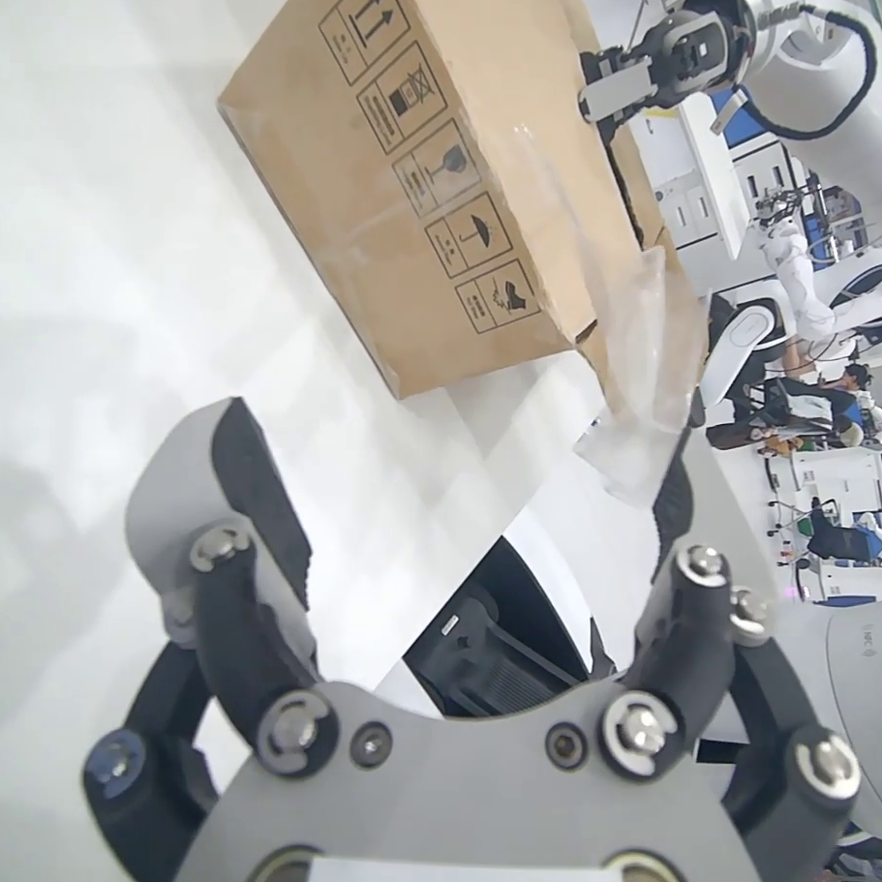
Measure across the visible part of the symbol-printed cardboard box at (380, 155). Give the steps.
True size ≈ 21.2 cm
Opposite edges: (271, 191), (577, 92)
Size in pixels = √((577 - 271)² + (191 - 92)²) = 322 px
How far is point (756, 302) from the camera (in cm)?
189.1
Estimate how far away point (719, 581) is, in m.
0.08
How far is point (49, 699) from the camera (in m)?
0.18
